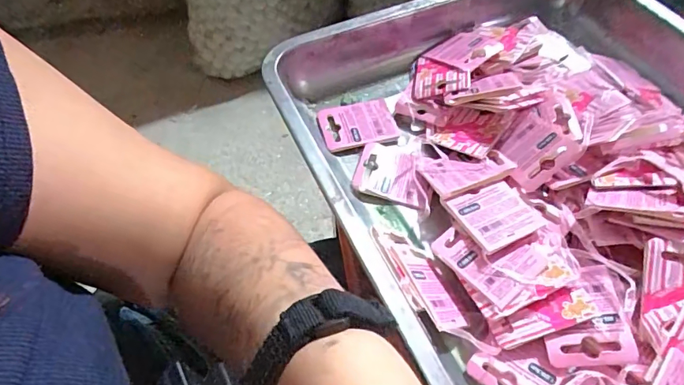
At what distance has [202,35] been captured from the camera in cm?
140.0

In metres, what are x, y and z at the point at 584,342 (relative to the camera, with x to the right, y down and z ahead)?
(0.136, 0.084, 0.251)

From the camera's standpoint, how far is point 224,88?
1.528 meters

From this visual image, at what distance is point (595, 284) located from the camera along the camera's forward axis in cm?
26.8

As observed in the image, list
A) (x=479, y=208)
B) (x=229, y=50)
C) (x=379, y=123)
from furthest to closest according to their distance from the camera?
(x=229, y=50), (x=379, y=123), (x=479, y=208)

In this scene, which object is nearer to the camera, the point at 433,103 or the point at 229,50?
the point at 433,103

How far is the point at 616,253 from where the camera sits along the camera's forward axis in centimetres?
27.9

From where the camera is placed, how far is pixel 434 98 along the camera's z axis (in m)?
0.362

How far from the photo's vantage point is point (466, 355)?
265 mm

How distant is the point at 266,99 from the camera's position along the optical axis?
142.1cm

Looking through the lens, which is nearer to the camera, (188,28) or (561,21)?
(561,21)

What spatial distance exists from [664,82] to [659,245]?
0.691ft

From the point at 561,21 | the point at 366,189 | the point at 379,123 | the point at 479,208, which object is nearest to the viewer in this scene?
the point at 479,208

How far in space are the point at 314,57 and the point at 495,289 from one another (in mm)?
225

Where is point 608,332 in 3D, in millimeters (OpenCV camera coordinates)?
(148, 78, 248)

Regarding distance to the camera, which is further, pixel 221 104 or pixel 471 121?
pixel 221 104

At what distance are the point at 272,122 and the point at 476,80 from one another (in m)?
1.090

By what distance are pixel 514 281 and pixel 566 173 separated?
8.9cm

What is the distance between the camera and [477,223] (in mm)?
289

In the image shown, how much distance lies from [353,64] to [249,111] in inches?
44.66

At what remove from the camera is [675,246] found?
0.836 ft

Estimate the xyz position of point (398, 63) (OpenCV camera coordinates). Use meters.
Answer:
(0.050, -0.114, 0.393)

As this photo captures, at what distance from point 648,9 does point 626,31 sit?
0.079 ft
